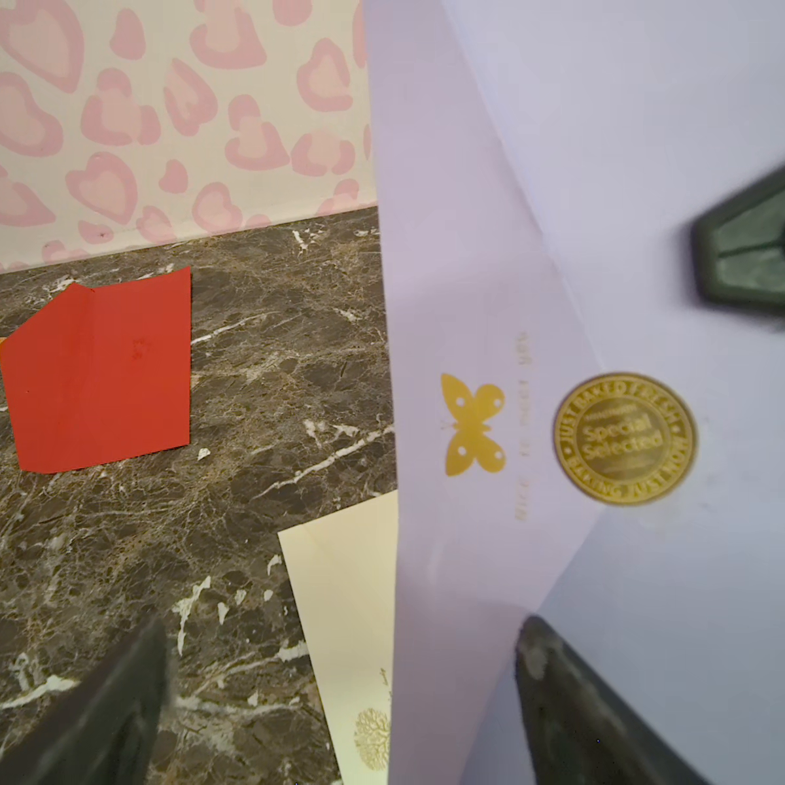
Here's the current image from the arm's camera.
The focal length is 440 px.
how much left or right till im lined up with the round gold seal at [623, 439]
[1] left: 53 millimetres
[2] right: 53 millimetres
[2] right: 53 millimetres
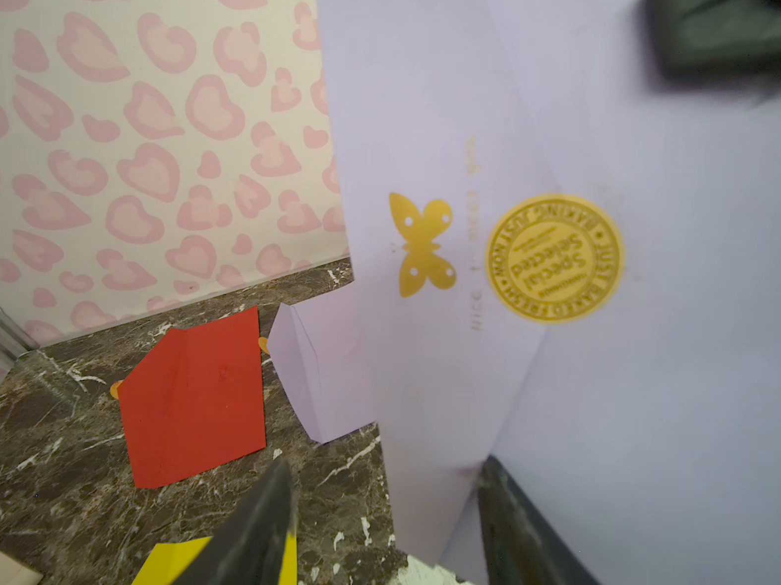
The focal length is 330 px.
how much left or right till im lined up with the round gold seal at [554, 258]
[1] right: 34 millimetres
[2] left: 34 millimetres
[1] right: 34 millimetres
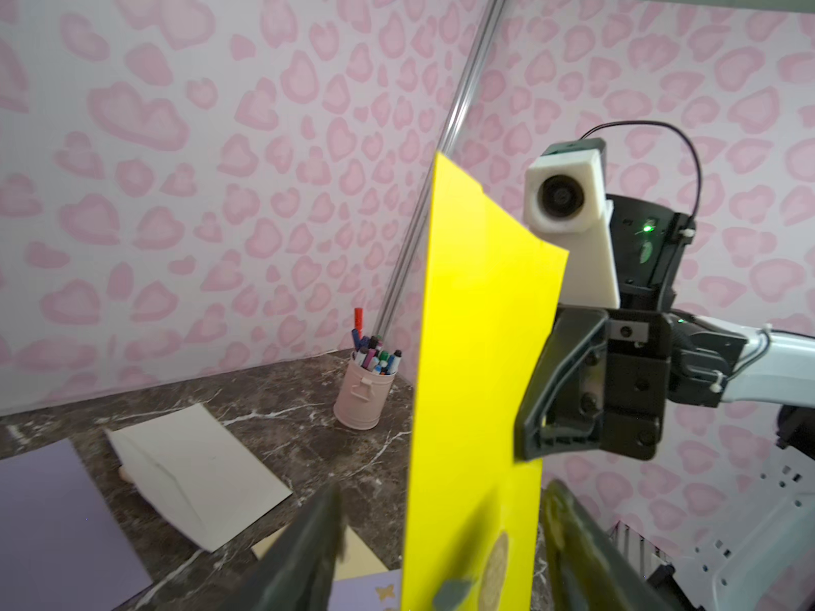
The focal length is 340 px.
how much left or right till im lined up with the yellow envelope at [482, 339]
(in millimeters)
right: 11 millimetres
